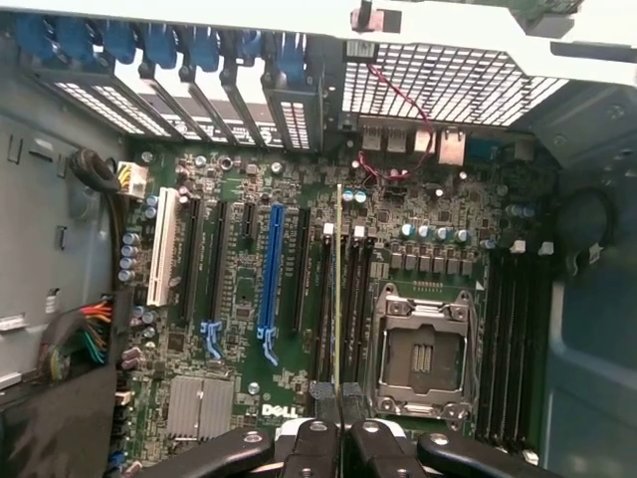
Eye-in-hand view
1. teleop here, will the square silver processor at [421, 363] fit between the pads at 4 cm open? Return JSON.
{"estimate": false}
